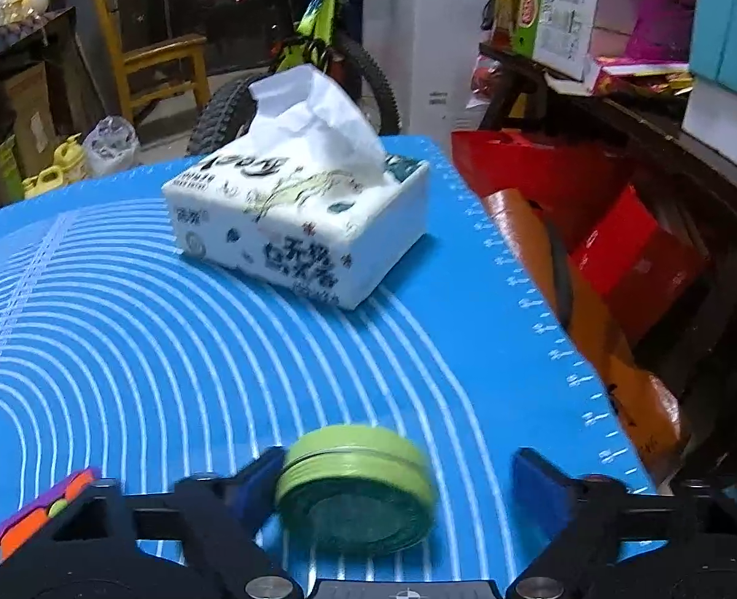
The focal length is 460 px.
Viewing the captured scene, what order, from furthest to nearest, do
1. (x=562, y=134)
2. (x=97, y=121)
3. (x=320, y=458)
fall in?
1. (x=97, y=121)
2. (x=562, y=134)
3. (x=320, y=458)

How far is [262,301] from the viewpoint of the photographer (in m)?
0.243

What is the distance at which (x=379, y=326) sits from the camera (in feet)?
0.742

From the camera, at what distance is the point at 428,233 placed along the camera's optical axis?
0.290 metres

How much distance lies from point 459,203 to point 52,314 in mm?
288

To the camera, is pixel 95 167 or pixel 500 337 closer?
pixel 500 337

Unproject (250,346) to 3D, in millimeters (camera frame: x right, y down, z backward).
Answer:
(-58, 22, -218)

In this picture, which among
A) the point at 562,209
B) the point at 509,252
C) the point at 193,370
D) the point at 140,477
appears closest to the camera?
the point at 140,477

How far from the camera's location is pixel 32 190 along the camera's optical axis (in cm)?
108.1

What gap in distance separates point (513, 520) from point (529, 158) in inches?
30.80

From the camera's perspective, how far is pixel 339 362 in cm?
20.8

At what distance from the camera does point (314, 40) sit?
78.6 cm

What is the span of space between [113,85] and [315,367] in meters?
2.014

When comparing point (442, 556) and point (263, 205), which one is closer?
point (442, 556)

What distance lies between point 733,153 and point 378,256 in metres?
0.527

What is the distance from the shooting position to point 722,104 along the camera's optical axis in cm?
42.3

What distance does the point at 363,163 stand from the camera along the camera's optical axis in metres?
0.225

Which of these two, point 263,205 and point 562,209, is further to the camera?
point 562,209

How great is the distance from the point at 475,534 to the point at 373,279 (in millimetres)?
135

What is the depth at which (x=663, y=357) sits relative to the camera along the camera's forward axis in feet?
1.810

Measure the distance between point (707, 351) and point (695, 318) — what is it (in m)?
0.047

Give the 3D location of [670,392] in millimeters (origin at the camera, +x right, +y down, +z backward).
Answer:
(401, 116, -508)

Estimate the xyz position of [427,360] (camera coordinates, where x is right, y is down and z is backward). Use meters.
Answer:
(0.027, 0.028, -0.209)
